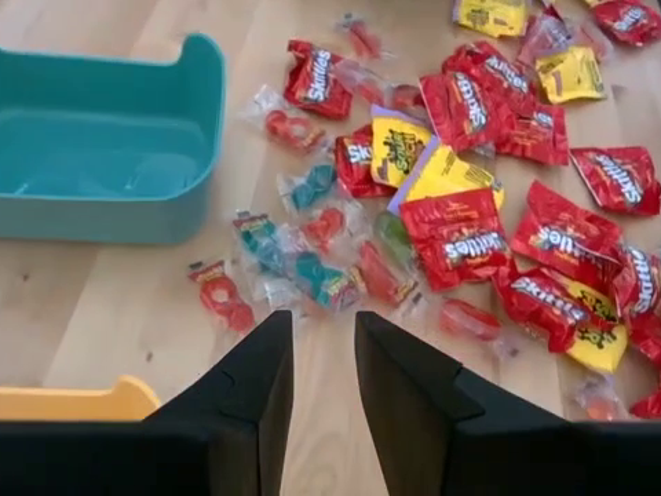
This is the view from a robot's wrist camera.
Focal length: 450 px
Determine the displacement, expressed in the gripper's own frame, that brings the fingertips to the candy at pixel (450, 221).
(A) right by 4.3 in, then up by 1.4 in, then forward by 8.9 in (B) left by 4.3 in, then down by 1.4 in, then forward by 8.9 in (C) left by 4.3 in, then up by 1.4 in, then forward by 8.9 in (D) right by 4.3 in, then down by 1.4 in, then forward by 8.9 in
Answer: D
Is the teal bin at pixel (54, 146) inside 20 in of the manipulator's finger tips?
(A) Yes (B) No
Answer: A
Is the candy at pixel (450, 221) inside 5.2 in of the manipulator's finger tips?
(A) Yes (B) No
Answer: B
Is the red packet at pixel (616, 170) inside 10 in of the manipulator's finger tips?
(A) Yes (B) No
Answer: B
